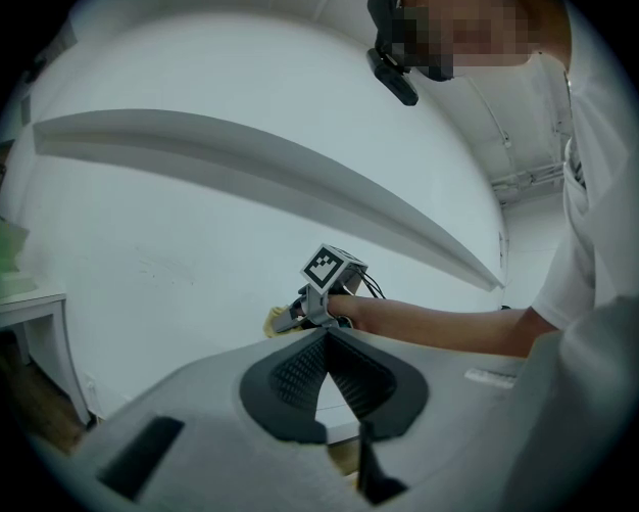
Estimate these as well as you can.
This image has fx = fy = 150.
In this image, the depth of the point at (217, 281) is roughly 0.441 meters.
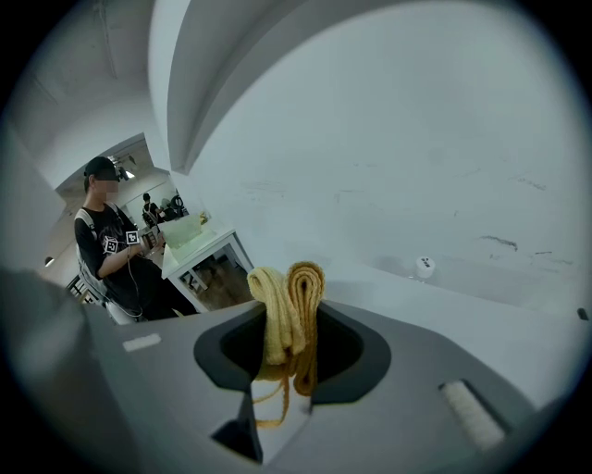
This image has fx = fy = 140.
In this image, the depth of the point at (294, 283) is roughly 0.089 meters.
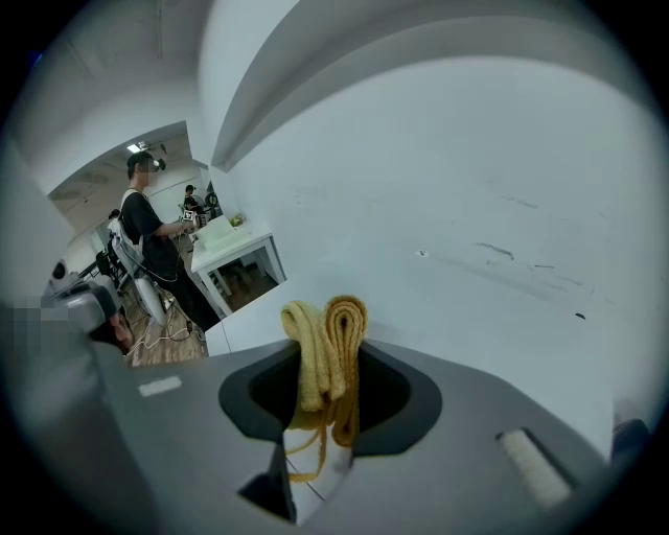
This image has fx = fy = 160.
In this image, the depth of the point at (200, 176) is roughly 4.053 meters.
